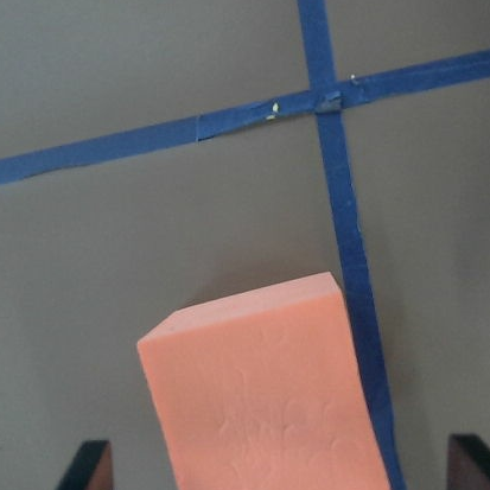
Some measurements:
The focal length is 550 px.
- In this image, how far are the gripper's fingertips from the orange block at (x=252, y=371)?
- approximately 26mm
